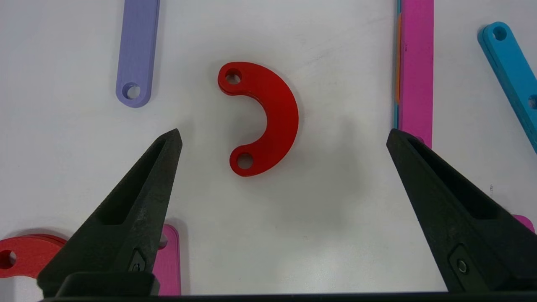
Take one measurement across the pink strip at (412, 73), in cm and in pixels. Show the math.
True size ≈ 2.1 cm
Endpoints: (400, 73), (433, 73)
Size in pixels = 433 - 400 = 33 px
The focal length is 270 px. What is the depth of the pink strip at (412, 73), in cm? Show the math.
Depth = focal length * true size / size in pixels = 270 * 2.1 / 33 = 17.2 cm
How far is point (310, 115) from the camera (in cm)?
16.8
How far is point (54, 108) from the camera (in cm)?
15.6
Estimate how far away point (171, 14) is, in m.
0.168
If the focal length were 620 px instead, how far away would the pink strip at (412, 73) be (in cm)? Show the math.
Depth = focal length * true size / size in pixels = 620 * 2.1 / 33 = 39.5 cm
